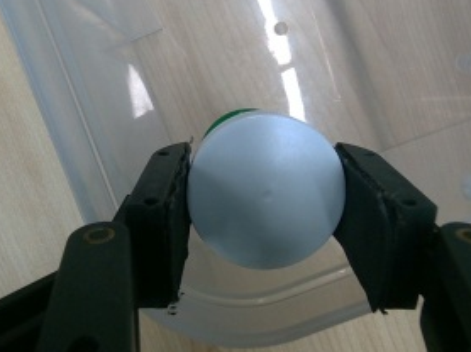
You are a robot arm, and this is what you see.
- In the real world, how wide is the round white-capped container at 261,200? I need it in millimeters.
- Looks like 37 mm.
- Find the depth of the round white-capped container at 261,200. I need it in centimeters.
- I'd estimate 8.3 cm.
